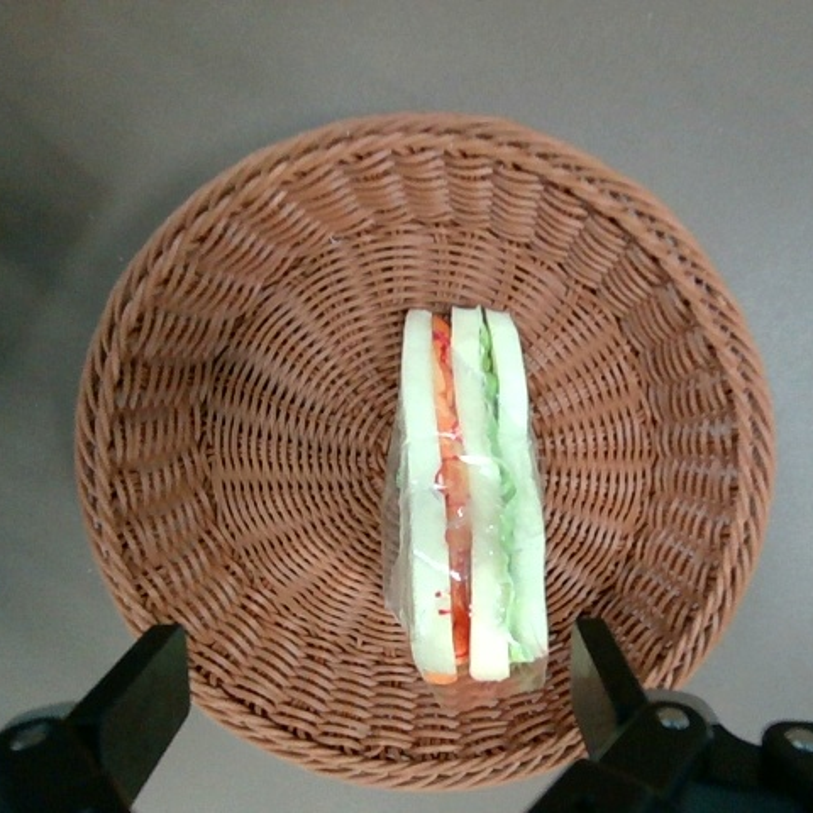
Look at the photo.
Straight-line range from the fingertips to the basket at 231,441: nineteen centimetres.
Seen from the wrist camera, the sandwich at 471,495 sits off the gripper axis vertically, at one centimetre up.
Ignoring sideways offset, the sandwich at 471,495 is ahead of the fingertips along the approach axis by seven centimetres.
